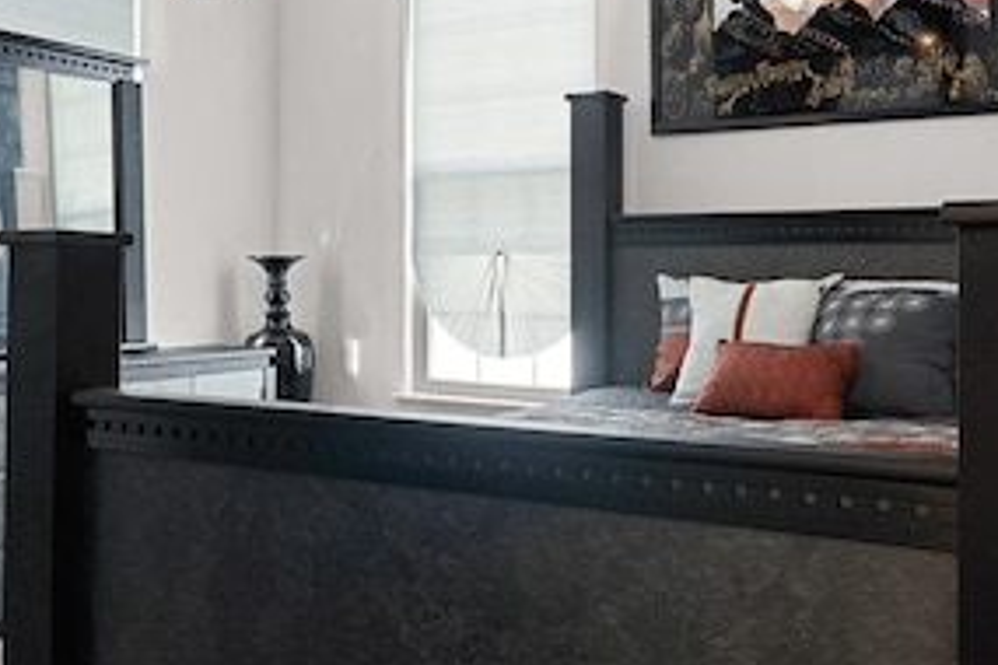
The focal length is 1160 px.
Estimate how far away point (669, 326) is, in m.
3.744
